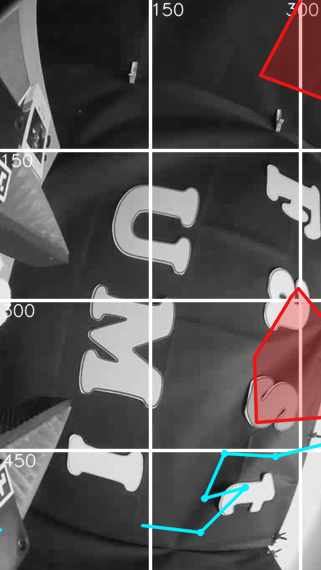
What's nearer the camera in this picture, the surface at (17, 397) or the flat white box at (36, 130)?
The flat white box at (36, 130) is nearer the lens.
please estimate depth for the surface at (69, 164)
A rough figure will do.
About 92 centimeters.
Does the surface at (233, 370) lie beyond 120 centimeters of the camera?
no
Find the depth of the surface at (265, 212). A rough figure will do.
It's about 102 centimeters away.
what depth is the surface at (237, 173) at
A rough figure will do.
The depth is 103 centimeters.
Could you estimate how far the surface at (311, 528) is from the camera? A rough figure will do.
About 80 centimeters from the camera.
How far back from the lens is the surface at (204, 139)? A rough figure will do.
Its depth is about 102 centimeters.
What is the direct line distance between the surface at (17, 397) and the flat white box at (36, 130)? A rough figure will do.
About 83 centimeters.
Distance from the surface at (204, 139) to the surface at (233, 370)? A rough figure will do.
It comes to 93 centimeters.
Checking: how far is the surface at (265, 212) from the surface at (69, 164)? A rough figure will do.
90 centimeters
